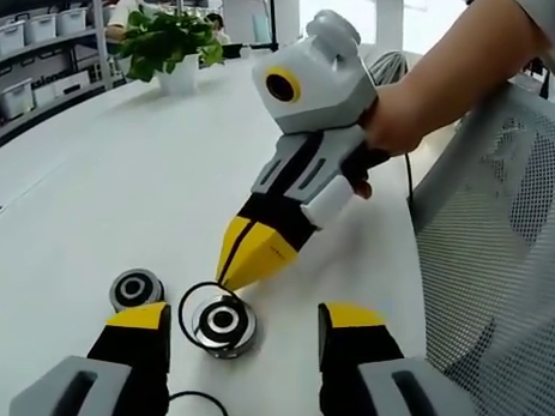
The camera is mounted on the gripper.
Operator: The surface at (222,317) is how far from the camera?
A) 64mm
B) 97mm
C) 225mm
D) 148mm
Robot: D
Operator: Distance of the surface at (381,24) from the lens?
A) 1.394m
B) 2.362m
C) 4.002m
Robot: C
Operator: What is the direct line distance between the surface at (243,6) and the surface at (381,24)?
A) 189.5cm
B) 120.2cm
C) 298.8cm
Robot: C
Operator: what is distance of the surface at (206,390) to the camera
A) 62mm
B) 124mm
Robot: B
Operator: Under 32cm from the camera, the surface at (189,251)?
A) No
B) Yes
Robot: B
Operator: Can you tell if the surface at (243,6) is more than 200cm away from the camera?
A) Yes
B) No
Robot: A
